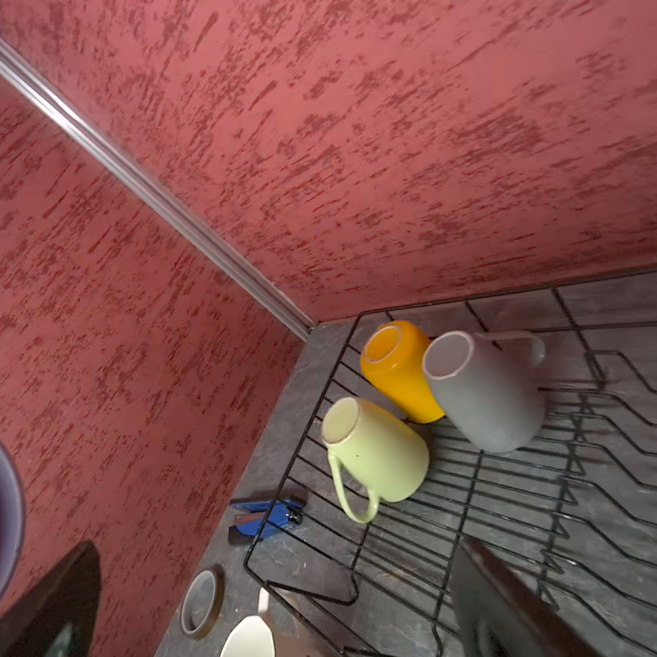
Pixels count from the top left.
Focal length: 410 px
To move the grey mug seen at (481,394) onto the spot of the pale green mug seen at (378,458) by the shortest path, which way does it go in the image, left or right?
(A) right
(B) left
B
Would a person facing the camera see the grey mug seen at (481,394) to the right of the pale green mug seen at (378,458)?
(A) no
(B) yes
A
